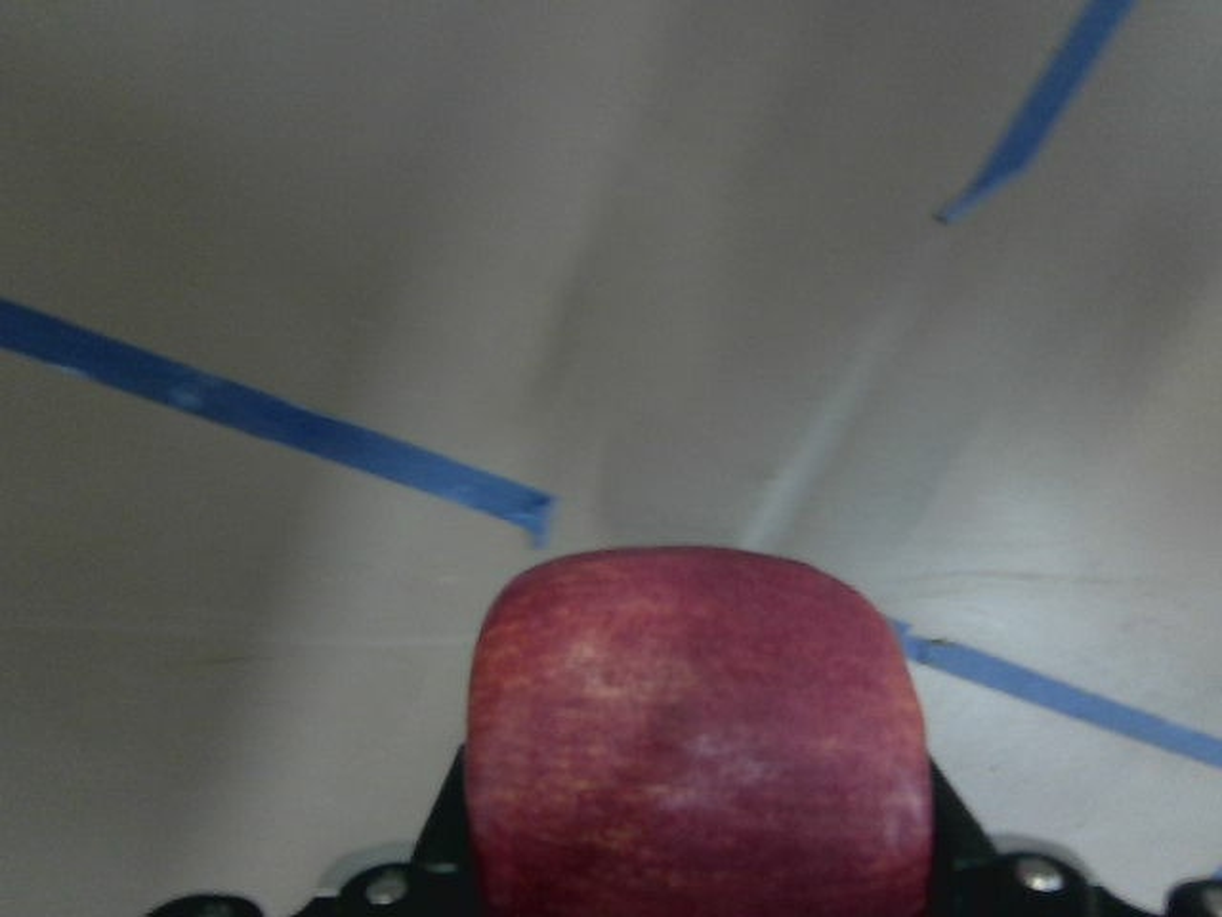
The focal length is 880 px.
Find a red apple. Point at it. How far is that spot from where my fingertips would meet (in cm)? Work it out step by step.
Where the fingertips would meet: at (684, 778), depth: about 16.0 cm
Red apple: at (699, 738), depth: about 12.3 cm
Ahead = object depth - fingertip depth = 12.3 - 16.0 = -3.7 cm
Right of the fingertips: about -0.1 cm
Down from the fingertips: about -1.9 cm
Distance = sqrt(ahead^2 + right^2 + down^2) = sqrt((-3.7)^2 + (-0.1)^2 + (-1.9)^2) = 4.2 cm
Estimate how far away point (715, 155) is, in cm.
16.9
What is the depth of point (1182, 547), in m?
0.227
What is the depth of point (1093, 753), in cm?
24.9
